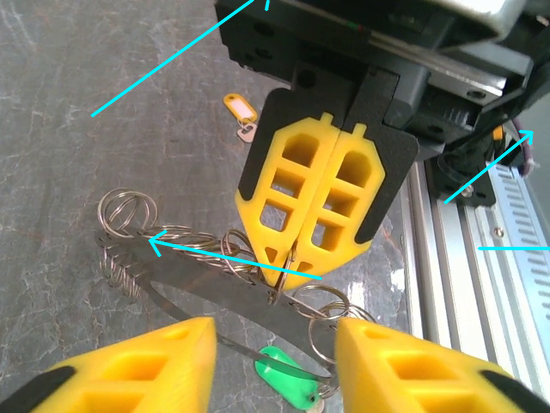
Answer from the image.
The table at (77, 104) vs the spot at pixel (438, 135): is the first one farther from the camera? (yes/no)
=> Yes
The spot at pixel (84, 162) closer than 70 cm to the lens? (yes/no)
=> Yes
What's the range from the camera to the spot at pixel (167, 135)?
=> 33.1 cm
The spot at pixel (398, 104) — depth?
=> 10.4 cm
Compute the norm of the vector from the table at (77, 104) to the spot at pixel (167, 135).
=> 9.8 cm
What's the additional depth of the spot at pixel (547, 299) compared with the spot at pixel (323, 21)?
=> 19.9 cm
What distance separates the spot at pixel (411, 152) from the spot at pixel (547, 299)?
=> 29.8 cm
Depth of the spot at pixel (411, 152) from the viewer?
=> 10.8 cm
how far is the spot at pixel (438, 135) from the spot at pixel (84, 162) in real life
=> 28.3 cm
